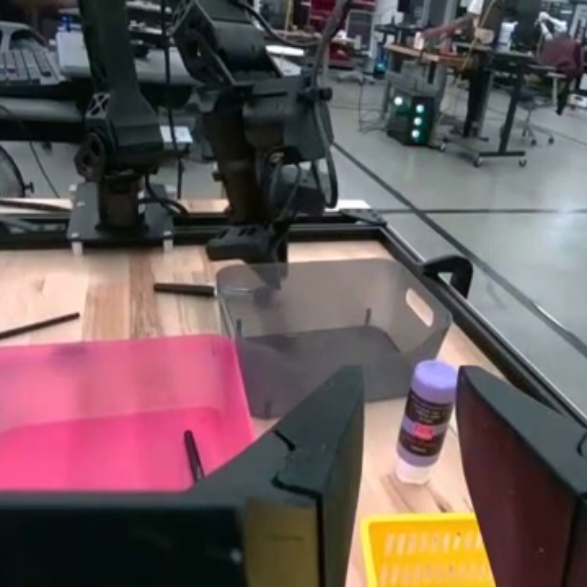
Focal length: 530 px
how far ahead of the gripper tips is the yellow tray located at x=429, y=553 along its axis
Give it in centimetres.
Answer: ~15.0 cm
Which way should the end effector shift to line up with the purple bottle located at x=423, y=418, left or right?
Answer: right
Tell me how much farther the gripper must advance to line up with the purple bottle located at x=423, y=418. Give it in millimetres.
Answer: ~223 mm
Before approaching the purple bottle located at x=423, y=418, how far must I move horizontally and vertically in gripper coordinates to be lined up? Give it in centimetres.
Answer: 3.2 cm right; 15.6 cm down
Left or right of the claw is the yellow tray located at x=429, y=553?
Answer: right
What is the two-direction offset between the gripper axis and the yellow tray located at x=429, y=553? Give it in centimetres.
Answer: 3.0 cm right; 20.4 cm down
